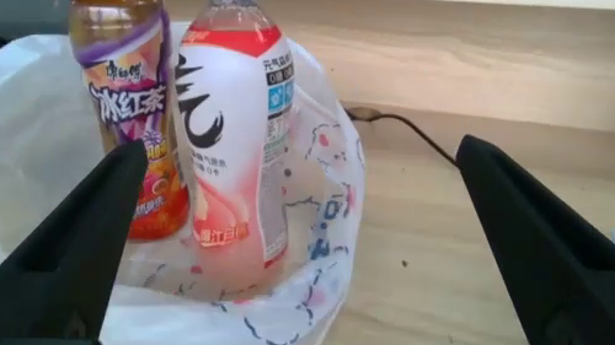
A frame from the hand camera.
How far off is the spot at 53,25 from whoever took this picture?
[A] 78.8 cm
[B] 48.2 cm

[B]

What depth does the camera see the spot at 439,269 at?
[A] 33.4 cm
[B] 69.1 cm

[A]

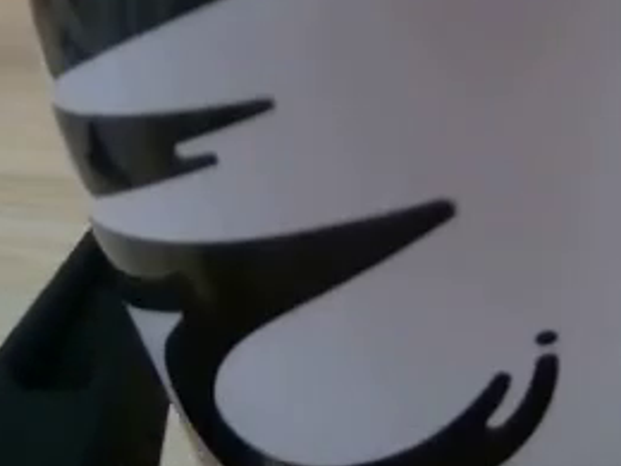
How far off is the spot at 409,347 from whoever took this picture?
[A] 3.4 cm
[B] 6.2 cm

[B]

What depth does the camera see the spot at 192,304 at?
[A] 12.2 cm
[B] 22.4 cm
[C] 6.6 cm

[C]

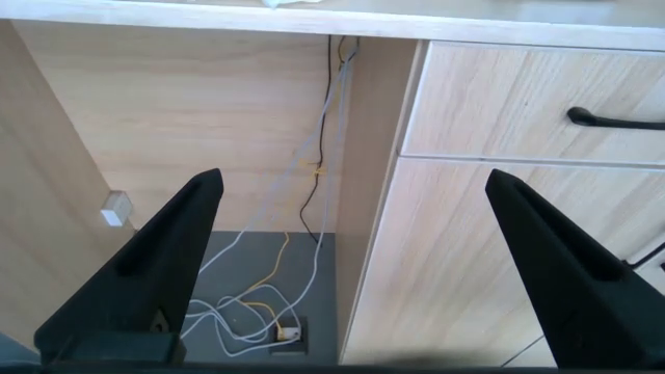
How far off is the spot at 59,169 from whoever took this picture?
[A] 28.8 cm
[B] 51.4 cm
[C] 16.1 cm
[D] 91.9 cm

[D]

What depth does the camera see the spot at 331,79 at?
[A] 85.5 cm
[B] 155.8 cm
[C] 283.9 cm

[A]

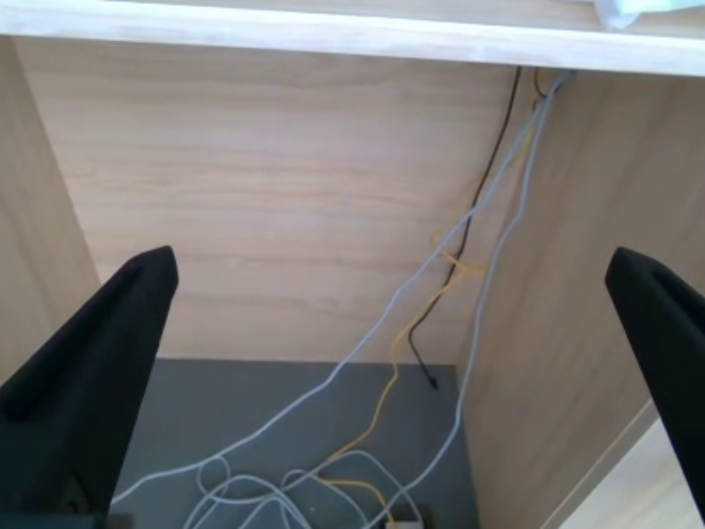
How far off is the spot at 680,39 from whoever took this picture?
[A] 38.0 cm
[B] 81.2 cm
[C] 26.0 cm
[D] 55.6 cm

[C]

What depth does the camera see the spot at 602,11 at?
[A] 52.0 cm
[B] 26.1 cm

[B]

